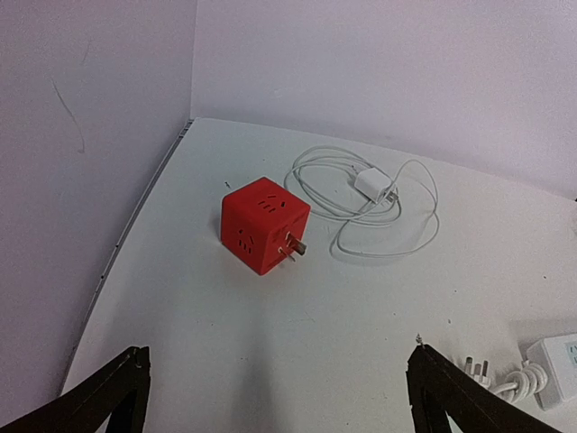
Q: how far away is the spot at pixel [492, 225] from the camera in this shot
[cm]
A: 42.2
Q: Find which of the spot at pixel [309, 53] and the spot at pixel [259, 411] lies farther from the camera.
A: spot at pixel [309, 53]
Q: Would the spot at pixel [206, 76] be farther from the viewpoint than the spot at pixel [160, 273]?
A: Yes.
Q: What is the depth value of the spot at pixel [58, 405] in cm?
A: 5.2
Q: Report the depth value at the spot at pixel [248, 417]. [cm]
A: 18.6
